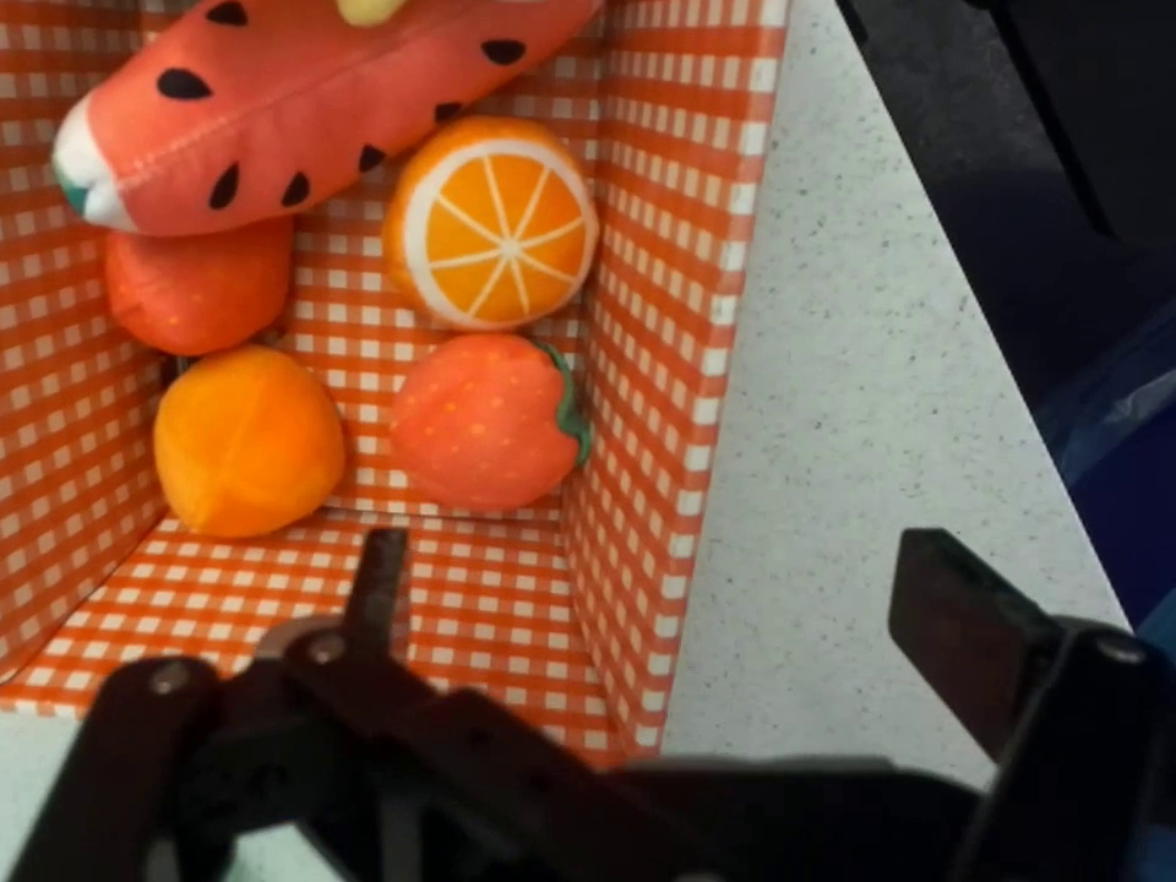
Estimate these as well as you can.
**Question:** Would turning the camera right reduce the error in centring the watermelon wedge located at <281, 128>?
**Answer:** no

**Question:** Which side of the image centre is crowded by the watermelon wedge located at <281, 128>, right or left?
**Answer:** left

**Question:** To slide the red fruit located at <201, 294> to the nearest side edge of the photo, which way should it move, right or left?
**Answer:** left

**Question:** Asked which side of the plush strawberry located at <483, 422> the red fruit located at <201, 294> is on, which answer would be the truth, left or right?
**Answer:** left

